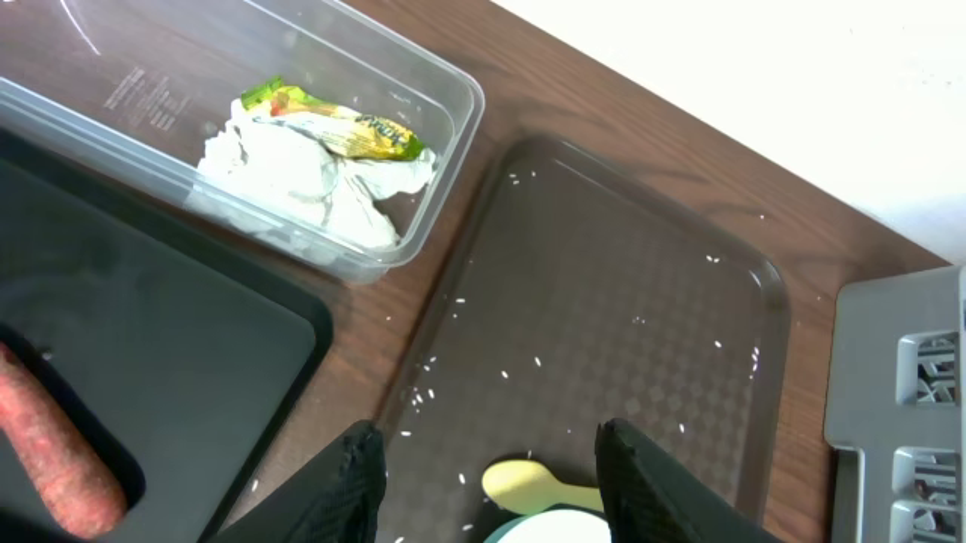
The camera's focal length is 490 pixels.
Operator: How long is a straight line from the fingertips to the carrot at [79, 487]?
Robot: 10.1 inches.
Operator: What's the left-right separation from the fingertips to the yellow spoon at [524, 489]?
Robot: 1.0 inches to the right.
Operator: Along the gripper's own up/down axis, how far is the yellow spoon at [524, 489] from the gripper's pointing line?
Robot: 8.1 inches down.
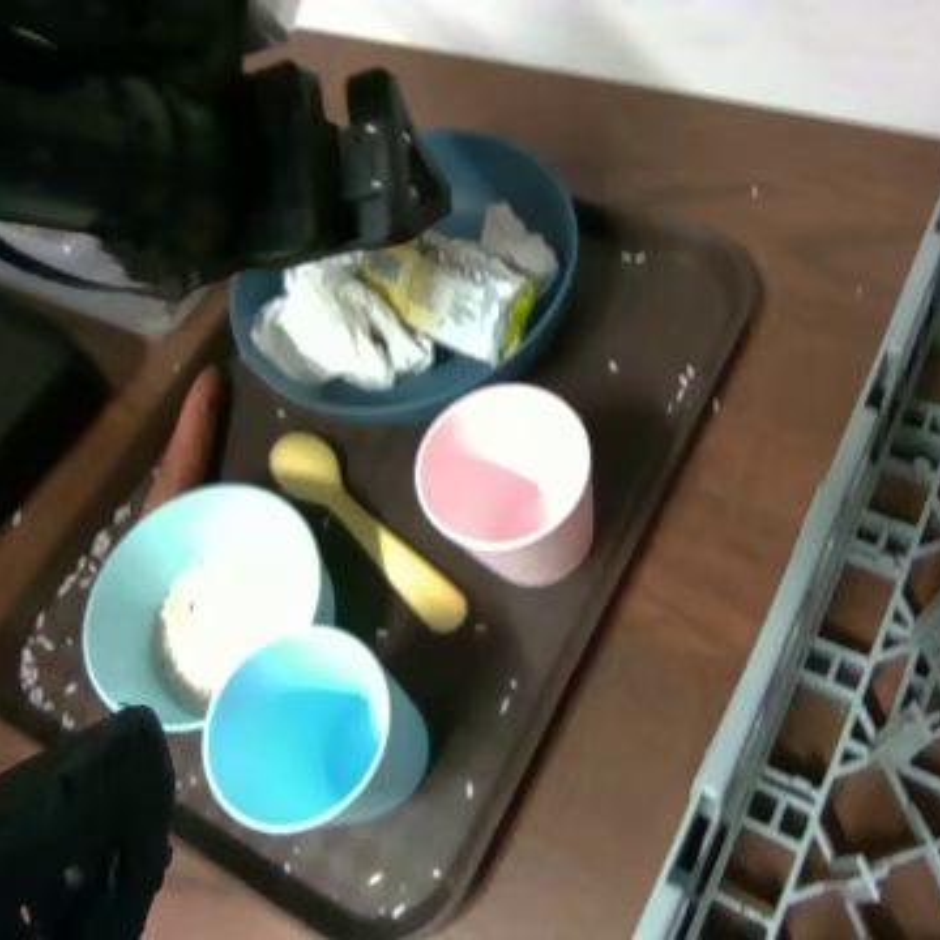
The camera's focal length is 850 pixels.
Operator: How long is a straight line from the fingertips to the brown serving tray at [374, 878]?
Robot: 13.0 inches.
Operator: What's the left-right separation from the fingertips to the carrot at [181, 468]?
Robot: 8.6 inches to the left.
